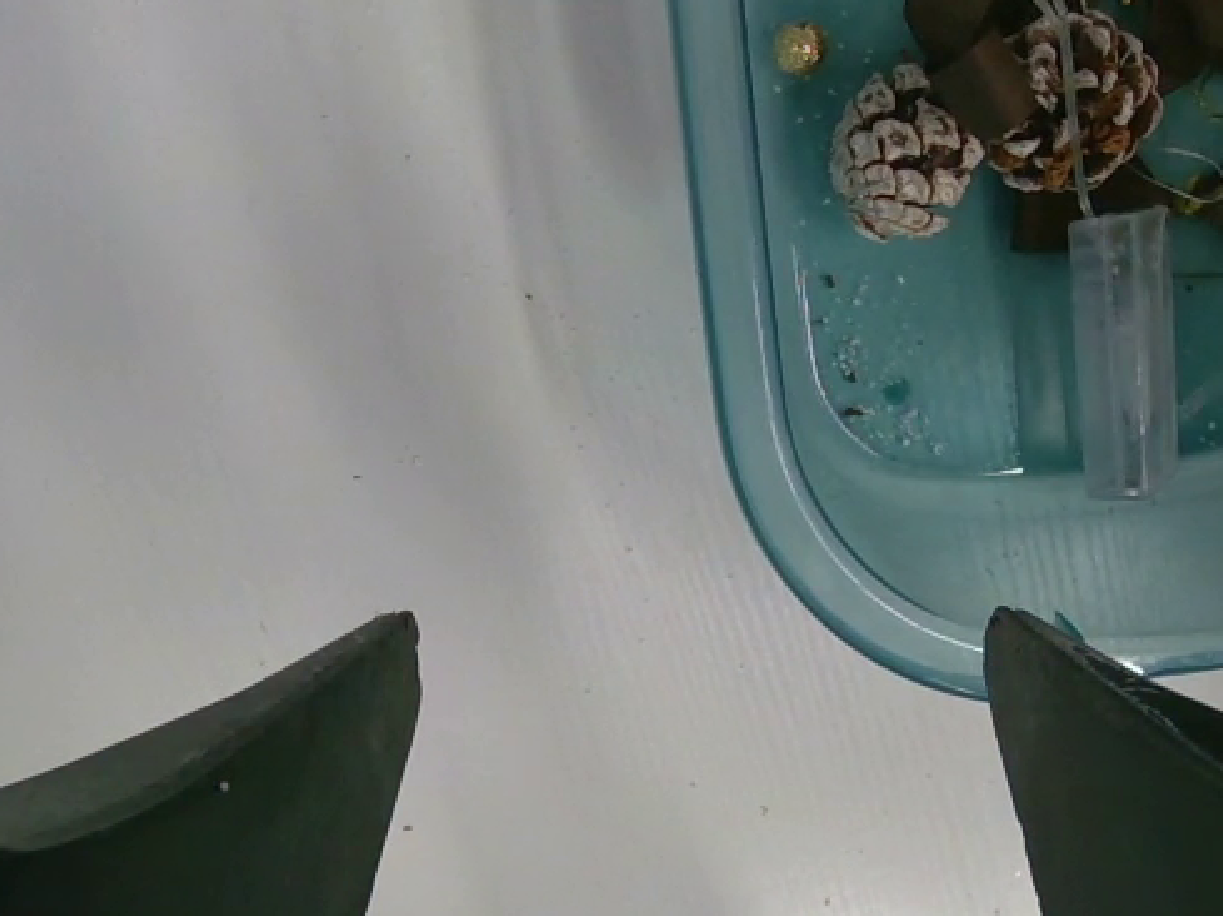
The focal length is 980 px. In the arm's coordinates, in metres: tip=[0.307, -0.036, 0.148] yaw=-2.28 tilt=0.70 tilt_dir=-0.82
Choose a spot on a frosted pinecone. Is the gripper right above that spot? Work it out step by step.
Frosted pinecone: pixel (906, 161)
Where the gripper would land: (661, 487)
Offset right in the picture ≈ 0.060 m
Offset up in the picture ≈ 0.086 m
Picture right, in the arm's axes = (cos(yaw), sin(yaw)) = (cos(-2.28), sin(-2.28)) = (-0.651, -0.759)
Picture up, in the arm's axes = (-sin(yaw), cos(yaw)) = (0.759, -0.651)
Move = offset right × picture right + offset up × picture up = 0.060 × (-0.651, -0.759) + 0.086 × (0.759, -0.651) = (0.026, -0.102) m
New position = tip + move = (0.307, -0.036) + (0.026, -0.102) = (0.333, -0.138) m
Distance to move = √(0.026² + (-0.102)²) = 0.105 m
Lined up (within 0.02 m)? 0.105 ≥ 0.02, so no
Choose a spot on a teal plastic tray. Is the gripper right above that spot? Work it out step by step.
Teal plastic tray: pixel (894, 381)
Where the gripper would land: (661, 487)
Offset right in the picture ≈ 0.069 m
Offset up in the picture ≈ 0.030 m
Picture right, in the arm's axes = (cos(yaw), sin(yaw)) = (cos(-2.28), sin(-2.28)) = (-0.651, -0.759)
Picture up, in the arm's axes = (-sin(yaw), cos(yaw)) = (0.759, -0.651)
Move = offset right × picture right + offset up × picture up = 0.069 × (-0.651, -0.759) + 0.030 × (0.759, -0.651) = (-0.022, -0.072) m
New position = tip + move = (0.307, -0.036) + (-0.022, -0.072) = (0.285, -0.108) m
Distance to move = √((-0.022)² + (-0.072)²) = 0.075 m
Lined up (within 0.02 m)? 0.075 ≥ 0.02, so no
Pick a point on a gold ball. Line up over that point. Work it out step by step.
Gold ball: pixel (799, 41)
Where the gripper would land: (661, 487)
Offset right in the picture ≈ 0.037 m
Offset up in the picture ≈ 0.118 m
Picture right, in the arm's axes = (cos(yaw), sin(yaw)) = (cos(-2.28), sin(-2.28)) = (-0.651, -0.759)
Picture up, in the arm's axes = (-sin(yaw), cos(yaw)) = (0.759, -0.651)
Move = offset right × picture right + offset up × picture up = 0.037 × (-0.651, -0.759) + 0.118 × (0.759, -0.651) = (0.065, -0.105) m
New position = tip + move = (0.307, -0.036) + (0.065, -0.105) = (0.372, -0.141) m
Distance to move = √(0.065² + (-0.105)²) = 0.123 m
Lined up already (within 0.02 m)? 0.123 ≥ 0.02, so no
